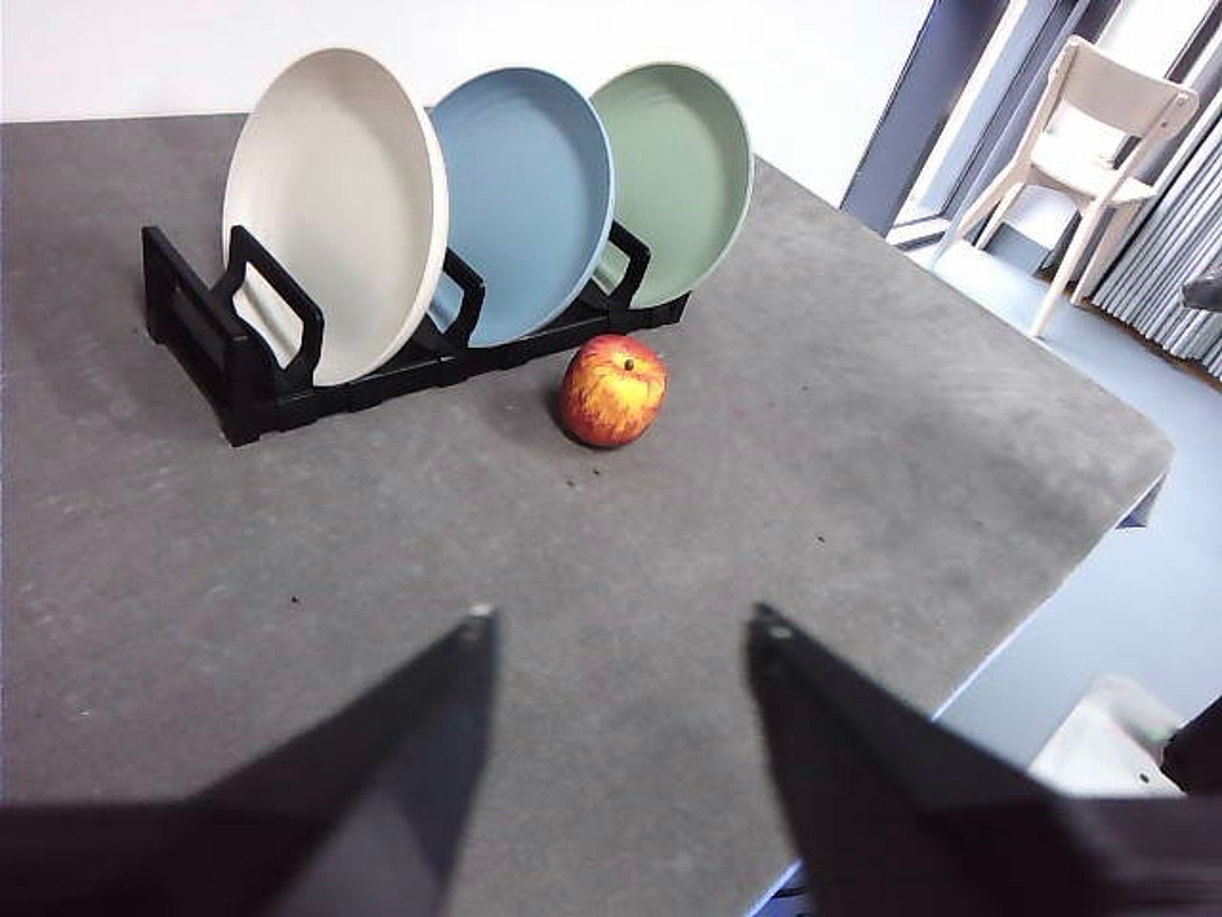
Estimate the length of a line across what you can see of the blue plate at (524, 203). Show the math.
Physical size: about 18.6 cm
Opposite edges: (512, 70), (546, 324)
Apparent size = sqrt((546 - 512)^2 + (324 - 70)^2) = 256 px
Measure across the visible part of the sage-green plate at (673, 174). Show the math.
Physical size: about 17.6 cm
Opposite edges: (660, 63), (702, 277)
Apparent size = sqrt((702 - 660)^2 + (277 - 63)^2) = 218 px
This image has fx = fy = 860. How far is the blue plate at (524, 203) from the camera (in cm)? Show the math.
Distance from the camera = focal length * physical size / apparent size = 860 * 18.6 / 256 = 62.5 cm
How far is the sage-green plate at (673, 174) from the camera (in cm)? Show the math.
Distance from the camera = focal length * physical size / apparent size = 860 * 17.6 / 218 = 69.4 cm
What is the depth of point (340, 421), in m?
0.555
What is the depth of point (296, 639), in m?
0.433
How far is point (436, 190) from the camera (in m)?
0.476
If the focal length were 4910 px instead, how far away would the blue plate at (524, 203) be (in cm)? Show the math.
Distance from the camera = focal length * physical size / apparent size = 4910 * 18.6 / 256 = 356.7 cm
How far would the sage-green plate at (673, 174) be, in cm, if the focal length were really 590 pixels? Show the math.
Distance from the camera = focal length * physical size / apparent size = 590 * 17.6 / 218 = 47.6 cm
